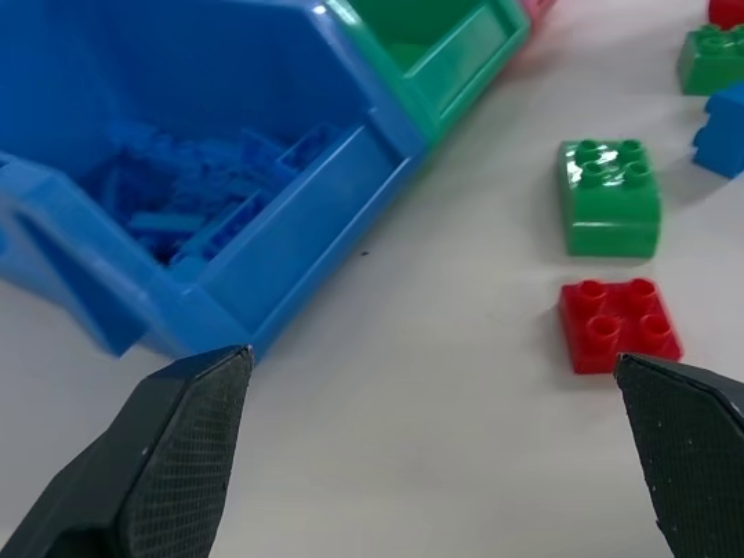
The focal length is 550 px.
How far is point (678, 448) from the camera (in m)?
0.081
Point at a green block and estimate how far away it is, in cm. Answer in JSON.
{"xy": [609, 189], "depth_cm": 21.1}
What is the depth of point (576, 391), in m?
0.174
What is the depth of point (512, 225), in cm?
23.1
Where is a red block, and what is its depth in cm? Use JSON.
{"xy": [609, 318], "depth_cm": 17.3}
